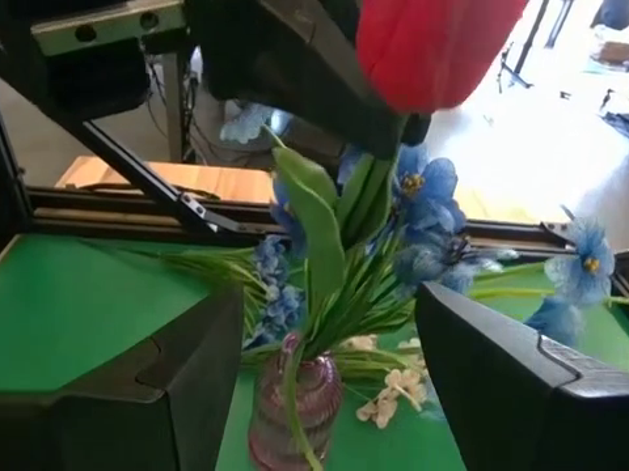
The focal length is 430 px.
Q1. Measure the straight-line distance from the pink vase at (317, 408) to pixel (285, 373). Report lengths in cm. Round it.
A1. 3 centimeters

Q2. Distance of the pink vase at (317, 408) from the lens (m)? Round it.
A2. 0.27 meters

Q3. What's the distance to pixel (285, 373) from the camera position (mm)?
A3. 264 millimeters

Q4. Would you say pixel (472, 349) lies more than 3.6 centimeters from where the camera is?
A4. yes

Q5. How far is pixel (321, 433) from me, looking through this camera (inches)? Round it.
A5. 11 inches

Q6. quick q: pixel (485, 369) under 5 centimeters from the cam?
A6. no

